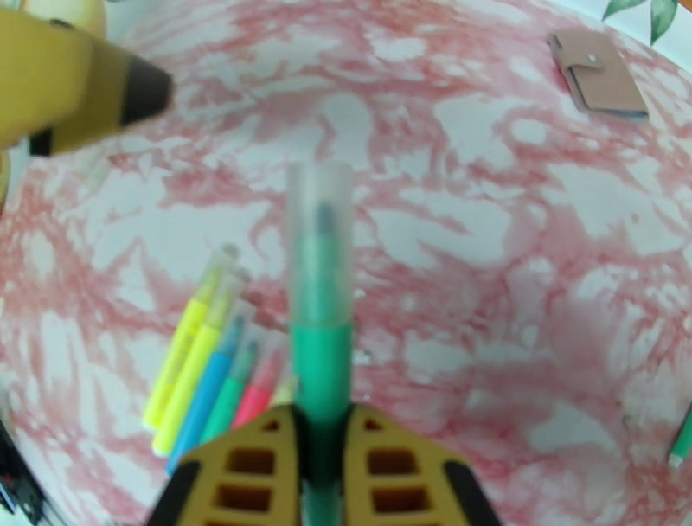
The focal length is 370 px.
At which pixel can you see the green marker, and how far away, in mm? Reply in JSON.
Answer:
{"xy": [322, 363], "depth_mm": 77}

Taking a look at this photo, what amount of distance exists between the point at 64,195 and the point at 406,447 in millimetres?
419

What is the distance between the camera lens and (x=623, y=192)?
0.608 ft

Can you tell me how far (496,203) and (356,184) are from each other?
0.302 ft

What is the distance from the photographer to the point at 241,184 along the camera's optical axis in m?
0.26

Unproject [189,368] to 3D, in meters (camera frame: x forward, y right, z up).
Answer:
(0.201, -0.085, -0.073)

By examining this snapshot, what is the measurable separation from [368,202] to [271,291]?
8.3 centimetres

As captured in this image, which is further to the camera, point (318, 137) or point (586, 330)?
point (318, 137)

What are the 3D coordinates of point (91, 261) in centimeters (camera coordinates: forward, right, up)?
(27.2, -21.3, -1.0)

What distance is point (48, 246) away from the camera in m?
0.30

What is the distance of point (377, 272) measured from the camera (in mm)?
211

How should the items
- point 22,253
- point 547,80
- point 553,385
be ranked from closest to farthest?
point 553,385 → point 547,80 → point 22,253

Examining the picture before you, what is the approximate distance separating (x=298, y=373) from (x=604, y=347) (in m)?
0.19

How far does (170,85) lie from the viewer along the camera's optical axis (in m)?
0.11

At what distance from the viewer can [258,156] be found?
0.863 feet

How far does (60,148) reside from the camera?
0.11 m

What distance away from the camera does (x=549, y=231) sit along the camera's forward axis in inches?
7.59

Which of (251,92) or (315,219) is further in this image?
(251,92)
